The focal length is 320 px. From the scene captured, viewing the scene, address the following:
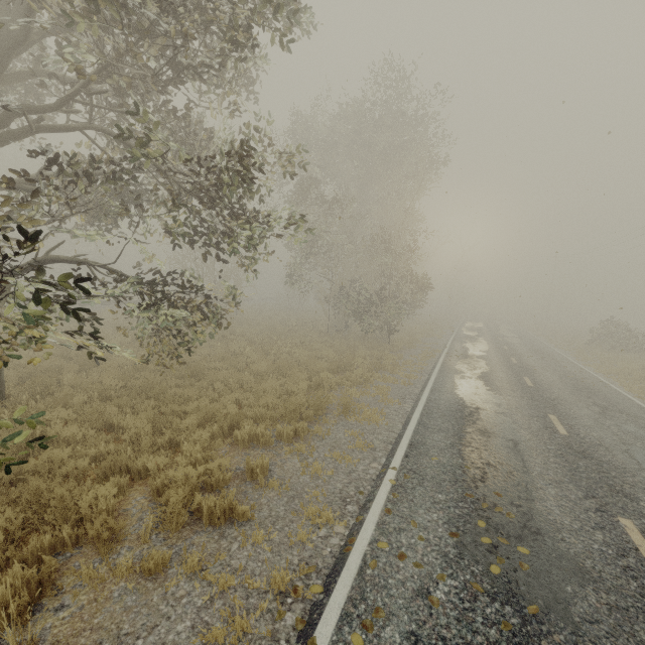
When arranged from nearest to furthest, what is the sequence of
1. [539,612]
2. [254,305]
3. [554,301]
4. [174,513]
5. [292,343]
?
[539,612]
[174,513]
[292,343]
[254,305]
[554,301]

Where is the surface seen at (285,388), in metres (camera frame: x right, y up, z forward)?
(-1.24, -2.23, 10.91)

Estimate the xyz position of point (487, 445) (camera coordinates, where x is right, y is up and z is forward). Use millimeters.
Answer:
(3800, -2847, 7438)

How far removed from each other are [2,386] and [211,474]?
611 centimetres

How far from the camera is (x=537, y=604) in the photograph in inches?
143

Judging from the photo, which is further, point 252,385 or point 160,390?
point 252,385

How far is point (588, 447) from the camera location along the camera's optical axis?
25.1 ft

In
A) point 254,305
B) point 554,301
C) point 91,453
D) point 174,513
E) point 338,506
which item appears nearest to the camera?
point 174,513

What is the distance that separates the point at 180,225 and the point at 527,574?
7.75m

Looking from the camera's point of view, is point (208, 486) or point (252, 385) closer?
point (208, 486)

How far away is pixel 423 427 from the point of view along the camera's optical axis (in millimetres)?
8344

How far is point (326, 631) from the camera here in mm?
3273

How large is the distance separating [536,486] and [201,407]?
7.49 meters

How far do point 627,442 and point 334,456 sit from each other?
7565 mm

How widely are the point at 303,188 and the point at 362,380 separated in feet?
37.7

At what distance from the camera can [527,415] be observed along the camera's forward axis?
31.2 feet

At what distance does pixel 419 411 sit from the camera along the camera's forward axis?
9500 mm

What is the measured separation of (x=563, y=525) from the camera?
16.2 feet

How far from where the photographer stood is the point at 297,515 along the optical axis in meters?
5.10

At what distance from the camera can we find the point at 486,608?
356 cm

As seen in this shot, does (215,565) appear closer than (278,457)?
Yes

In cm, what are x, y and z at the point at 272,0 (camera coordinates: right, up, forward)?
(-77, 496, 496)
